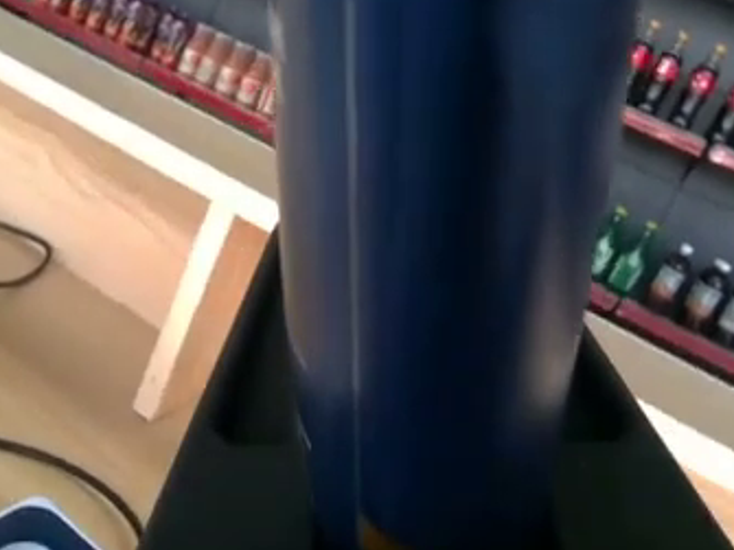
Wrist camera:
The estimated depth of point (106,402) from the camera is 0.468 m.
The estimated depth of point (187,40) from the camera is 2.058 m.
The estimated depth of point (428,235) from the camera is 0.052 m.
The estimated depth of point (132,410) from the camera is 0.470 m.
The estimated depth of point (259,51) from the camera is 1.956 m.
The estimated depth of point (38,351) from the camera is 0.488 m.
